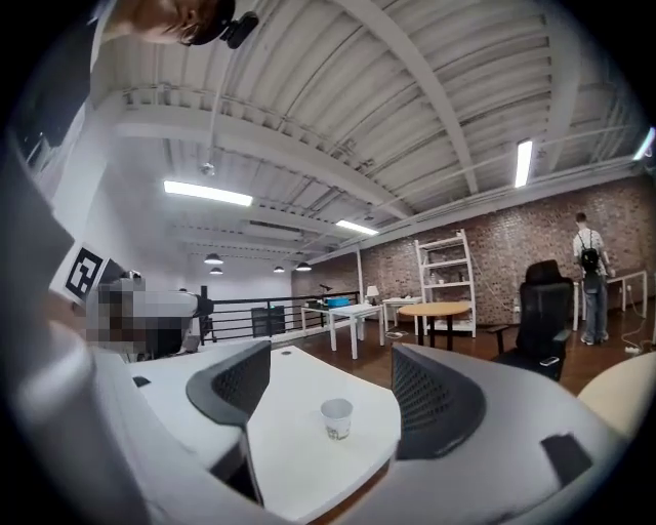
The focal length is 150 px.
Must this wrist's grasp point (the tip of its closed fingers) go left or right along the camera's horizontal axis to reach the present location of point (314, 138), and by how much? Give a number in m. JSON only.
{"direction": "left", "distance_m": 0.202}

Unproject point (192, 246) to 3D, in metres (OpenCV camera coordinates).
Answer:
(-5.169, -0.715, 4.656)

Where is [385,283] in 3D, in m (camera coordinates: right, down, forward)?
(1.687, 0.541, 4.496)

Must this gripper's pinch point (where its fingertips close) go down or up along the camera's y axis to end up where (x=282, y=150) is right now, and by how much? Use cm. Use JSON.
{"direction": "up", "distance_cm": 140.2}

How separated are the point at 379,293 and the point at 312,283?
3.689m

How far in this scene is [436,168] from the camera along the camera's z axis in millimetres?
2169

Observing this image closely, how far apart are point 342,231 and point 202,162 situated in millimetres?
3722

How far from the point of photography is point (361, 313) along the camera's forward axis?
2418 millimetres

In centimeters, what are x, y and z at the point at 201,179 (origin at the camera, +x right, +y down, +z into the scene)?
(-222.9, -148.7, 201.9)

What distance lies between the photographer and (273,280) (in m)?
6.577

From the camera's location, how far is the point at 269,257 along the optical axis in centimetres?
649.5

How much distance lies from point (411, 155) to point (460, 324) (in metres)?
3.371

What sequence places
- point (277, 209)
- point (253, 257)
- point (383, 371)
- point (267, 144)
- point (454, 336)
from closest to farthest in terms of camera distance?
point (267, 144) < point (383, 371) < point (454, 336) < point (277, 209) < point (253, 257)

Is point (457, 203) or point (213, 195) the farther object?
point (457, 203)

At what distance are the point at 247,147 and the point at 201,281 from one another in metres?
5.748

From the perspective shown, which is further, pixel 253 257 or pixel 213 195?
pixel 253 257

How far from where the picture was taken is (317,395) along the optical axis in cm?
45.0

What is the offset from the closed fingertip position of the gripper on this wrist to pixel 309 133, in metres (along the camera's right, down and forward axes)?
(-0.260, -1.736, 1.507)

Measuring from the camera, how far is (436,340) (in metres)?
2.437

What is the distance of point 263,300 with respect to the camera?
132.32 inches

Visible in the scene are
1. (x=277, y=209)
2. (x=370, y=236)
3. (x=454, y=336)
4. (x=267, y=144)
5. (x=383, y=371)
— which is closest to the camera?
(x=267, y=144)

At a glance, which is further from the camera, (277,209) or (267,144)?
(277,209)

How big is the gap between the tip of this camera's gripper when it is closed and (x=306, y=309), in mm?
3508

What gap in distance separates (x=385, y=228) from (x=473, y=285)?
247.0cm

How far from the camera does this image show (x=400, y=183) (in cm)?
267.8

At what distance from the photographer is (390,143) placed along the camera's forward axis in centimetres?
176.5

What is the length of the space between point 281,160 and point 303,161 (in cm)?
27.7
